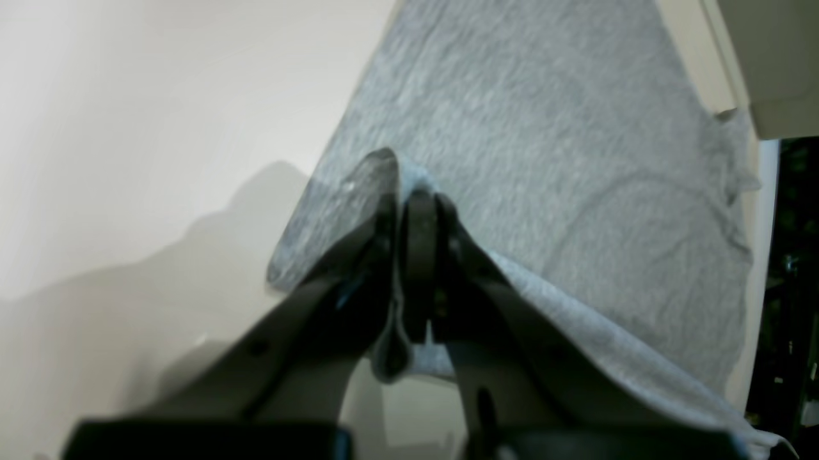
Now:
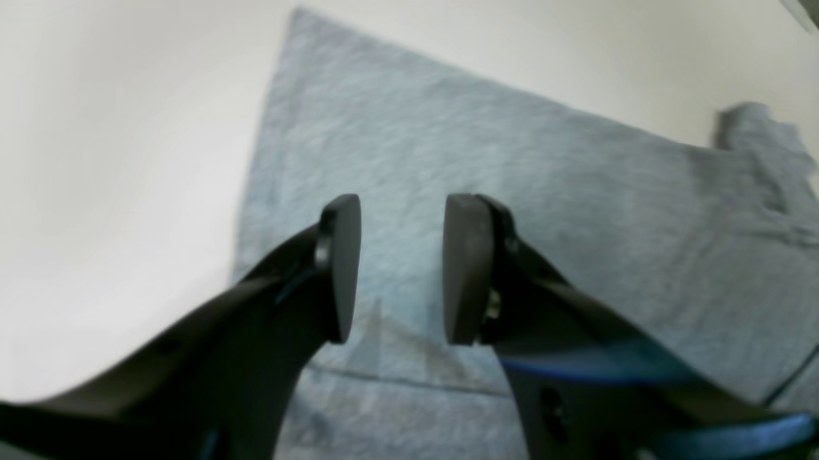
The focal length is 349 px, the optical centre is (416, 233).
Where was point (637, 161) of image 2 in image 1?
[588, 207]
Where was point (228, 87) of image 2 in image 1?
out of view
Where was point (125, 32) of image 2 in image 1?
out of view
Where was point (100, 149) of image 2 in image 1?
out of view
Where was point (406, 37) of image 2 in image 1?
out of view
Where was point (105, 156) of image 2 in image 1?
out of view
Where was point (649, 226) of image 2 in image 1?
[581, 283]
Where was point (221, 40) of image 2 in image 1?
out of view
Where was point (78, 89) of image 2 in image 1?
out of view
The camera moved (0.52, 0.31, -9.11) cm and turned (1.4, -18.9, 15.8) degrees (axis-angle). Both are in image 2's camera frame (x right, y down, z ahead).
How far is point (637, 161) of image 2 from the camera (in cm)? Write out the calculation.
Match in image 1: (588, 207)
Lens distortion: small
With the camera's turn undone = (588, 207) rotated by (-1.4, 18.9, -15.8) degrees = (746, 134)
Shift in x = 746 - 637 = 109 px
Pixels from centre = 746 - 416 = 330 px
Depth = (focal length * move right - pixels from centre * move ahead) / shift = (349 * 0.52 - 330 * (-9.11)) / 109 = (181.48 - (-3006.3)) / 109 = 3187.78 / 109 = 29.2 cm
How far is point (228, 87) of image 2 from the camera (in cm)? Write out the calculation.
Match in image 1: out of view, so can't triangulate
Depth ≈ 22.6 cm
